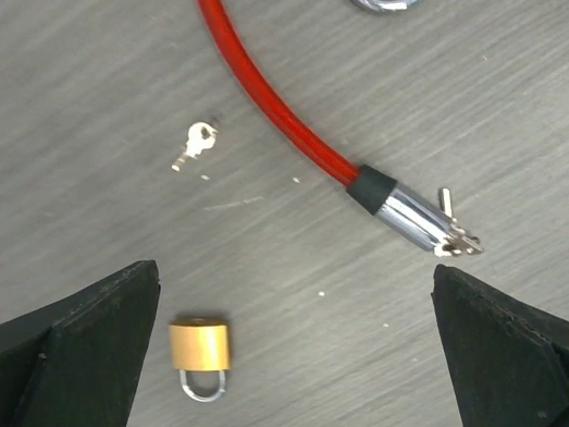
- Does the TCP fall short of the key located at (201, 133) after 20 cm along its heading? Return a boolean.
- False
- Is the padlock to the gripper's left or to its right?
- From what I can see, left.
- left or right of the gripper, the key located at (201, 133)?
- Left.
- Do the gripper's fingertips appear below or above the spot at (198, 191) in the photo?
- The gripper's fingertips appear below the spot at (198, 191) in the photo.
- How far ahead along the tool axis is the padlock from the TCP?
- 5.0 cm more.
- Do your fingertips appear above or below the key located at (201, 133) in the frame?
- In the frame, the fingertips are below the key located at (201, 133).
